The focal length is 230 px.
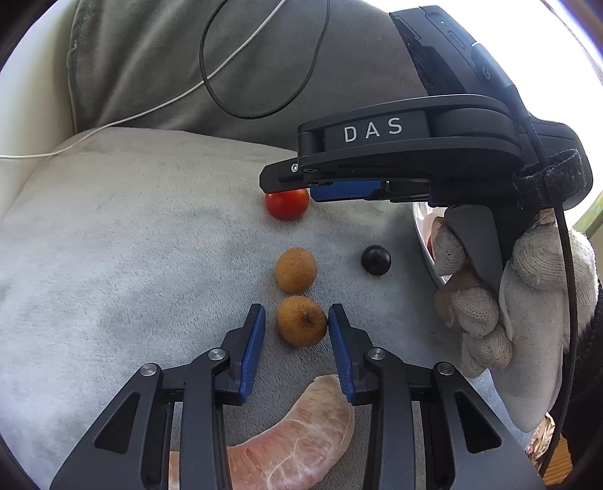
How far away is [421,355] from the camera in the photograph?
0.460ft

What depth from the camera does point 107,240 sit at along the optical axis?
11.1 cm

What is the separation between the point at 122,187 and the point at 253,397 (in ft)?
0.555

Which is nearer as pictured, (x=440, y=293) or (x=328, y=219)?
(x=440, y=293)

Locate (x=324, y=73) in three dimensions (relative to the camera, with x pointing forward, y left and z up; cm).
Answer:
(18.1, -2.7, 17.6)

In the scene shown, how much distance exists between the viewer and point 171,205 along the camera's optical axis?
0.143 metres

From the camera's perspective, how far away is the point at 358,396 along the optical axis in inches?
2.38

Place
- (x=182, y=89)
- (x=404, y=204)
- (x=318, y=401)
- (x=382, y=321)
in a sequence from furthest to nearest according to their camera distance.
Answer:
(x=404, y=204) → (x=182, y=89) → (x=382, y=321) → (x=318, y=401)

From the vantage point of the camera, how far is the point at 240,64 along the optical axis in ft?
0.535

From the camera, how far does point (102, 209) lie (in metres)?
0.119

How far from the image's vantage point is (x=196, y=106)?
191mm

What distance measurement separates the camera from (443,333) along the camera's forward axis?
159 mm

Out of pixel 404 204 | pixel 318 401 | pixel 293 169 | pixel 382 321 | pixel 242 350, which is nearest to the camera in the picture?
pixel 242 350

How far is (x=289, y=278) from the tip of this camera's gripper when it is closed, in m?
0.019

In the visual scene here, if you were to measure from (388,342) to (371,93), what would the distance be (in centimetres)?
24.2

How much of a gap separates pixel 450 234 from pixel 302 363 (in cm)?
10.2

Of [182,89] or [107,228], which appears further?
[182,89]

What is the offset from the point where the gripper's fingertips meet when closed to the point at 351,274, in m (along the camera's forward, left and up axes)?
(0.033, -0.040, 0.017)

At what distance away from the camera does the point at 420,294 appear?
17.5cm

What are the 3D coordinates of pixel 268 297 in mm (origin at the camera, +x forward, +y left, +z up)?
(133, 17, -27)

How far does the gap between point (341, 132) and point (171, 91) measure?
21.3cm

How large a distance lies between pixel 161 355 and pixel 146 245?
67 millimetres

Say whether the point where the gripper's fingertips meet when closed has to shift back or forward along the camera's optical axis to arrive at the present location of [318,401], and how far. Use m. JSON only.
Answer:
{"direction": "back", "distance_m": 0.031}

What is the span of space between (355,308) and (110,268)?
15.8cm

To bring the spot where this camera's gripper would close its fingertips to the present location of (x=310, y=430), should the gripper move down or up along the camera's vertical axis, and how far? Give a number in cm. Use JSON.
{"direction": "down", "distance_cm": 4.9}

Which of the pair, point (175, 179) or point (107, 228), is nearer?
point (107, 228)

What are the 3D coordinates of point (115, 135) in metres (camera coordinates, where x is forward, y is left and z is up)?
(0.159, 0.185, 0.118)
